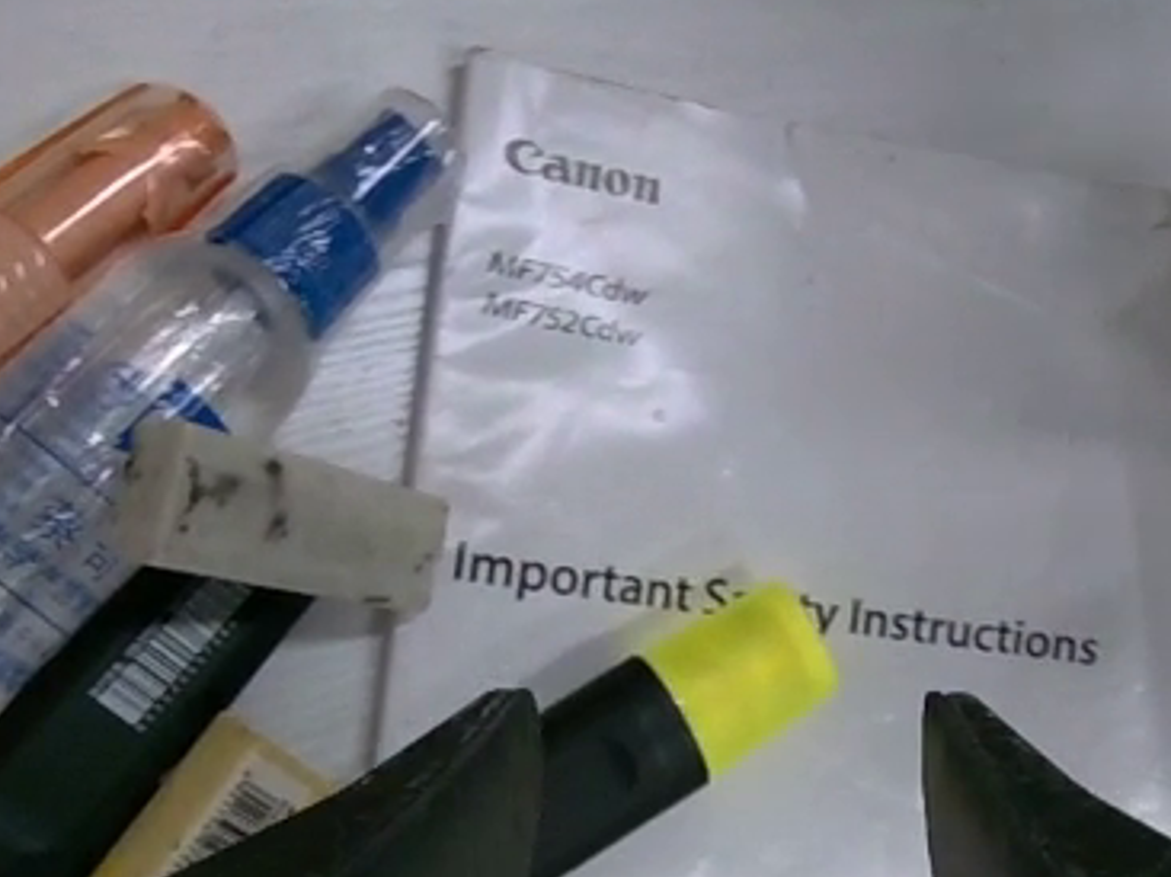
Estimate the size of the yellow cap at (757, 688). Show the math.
Physical size: about 2.7 cm
Endpoints: (711, 609), (783, 733)
Size in pixels = sqrt((783 - 711)^2 + (733 - 609)^2) = 143 px
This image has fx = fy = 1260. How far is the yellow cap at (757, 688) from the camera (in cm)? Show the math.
Depth = focal length * physical size / size in pixels = 1260 * 2.7 / 143 = 23.8 cm
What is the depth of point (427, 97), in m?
0.232
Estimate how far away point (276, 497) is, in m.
0.187
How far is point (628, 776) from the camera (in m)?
0.220
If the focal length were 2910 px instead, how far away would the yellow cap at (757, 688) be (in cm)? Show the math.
Depth = focal length * physical size / size in pixels = 2910 * 2.7 / 143 = 54.9 cm
